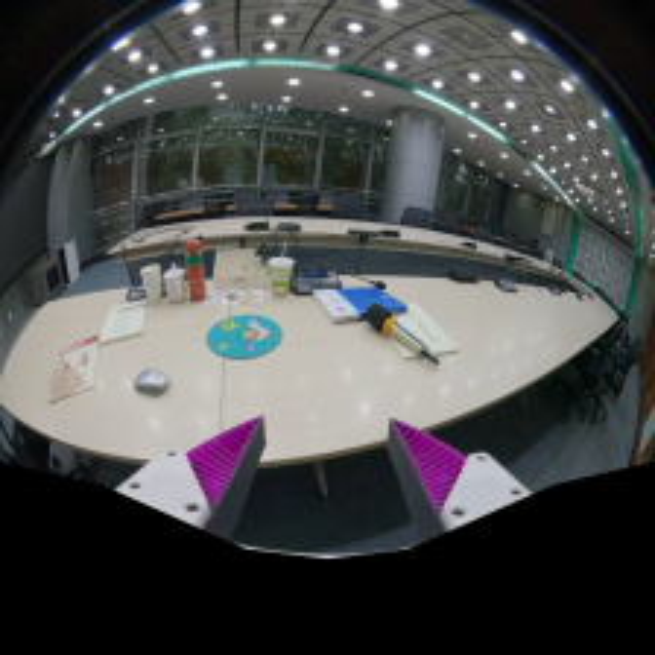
Of the large pale table seen at (323, 396) and the round teal mat seen at (244, 337), the one in front from the camera's view is the large pale table.
The direct distance between the large pale table seen at (323, 396) and the point at (404, 156) works out to 4513 millimetres.
In this photo, of the point at (486, 390) and the point at (510, 328), the more distant one is the point at (510, 328).
